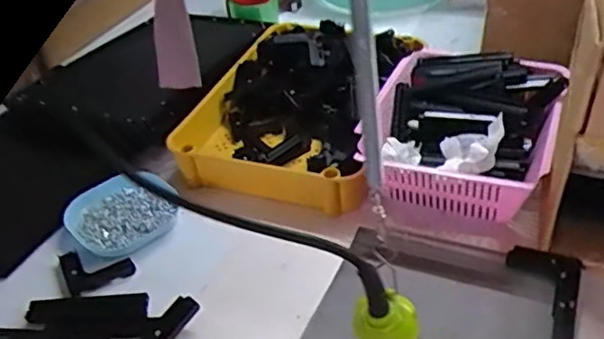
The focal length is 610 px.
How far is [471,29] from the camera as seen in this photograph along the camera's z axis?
1216mm

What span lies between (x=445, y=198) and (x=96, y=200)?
0.446 metres

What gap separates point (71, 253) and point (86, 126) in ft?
0.734

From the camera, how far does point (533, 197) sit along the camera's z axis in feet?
2.284

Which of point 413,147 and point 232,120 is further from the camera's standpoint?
point 232,120

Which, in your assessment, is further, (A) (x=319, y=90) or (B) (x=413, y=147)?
(A) (x=319, y=90)

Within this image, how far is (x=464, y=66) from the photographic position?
83.0 cm

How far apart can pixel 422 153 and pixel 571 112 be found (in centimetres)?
23.0

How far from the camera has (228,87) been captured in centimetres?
95.3

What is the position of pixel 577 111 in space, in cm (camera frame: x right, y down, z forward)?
(25.3, -5.4, 56.1)

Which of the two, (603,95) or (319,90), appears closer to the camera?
(603,95)

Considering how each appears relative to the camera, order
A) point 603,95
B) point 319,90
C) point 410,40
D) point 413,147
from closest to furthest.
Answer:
point 603,95 < point 413,147 < point 319,90 < point 410,40

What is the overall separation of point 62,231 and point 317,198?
0.319 metres

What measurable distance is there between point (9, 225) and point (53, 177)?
188mm

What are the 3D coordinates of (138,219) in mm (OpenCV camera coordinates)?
(-207, 63, 770)

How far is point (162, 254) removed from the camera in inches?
28.28

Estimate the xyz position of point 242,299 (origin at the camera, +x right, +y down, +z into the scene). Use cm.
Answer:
(-6.4, 14.1, 65.8)

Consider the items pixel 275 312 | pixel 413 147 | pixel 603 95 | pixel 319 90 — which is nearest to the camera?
pixel 603 95

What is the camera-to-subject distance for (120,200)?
0.797m

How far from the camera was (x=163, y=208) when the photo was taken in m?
0.769

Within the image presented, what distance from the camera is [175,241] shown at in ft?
2.402

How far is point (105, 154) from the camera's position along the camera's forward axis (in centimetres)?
93.0

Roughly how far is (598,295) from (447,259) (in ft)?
0.512
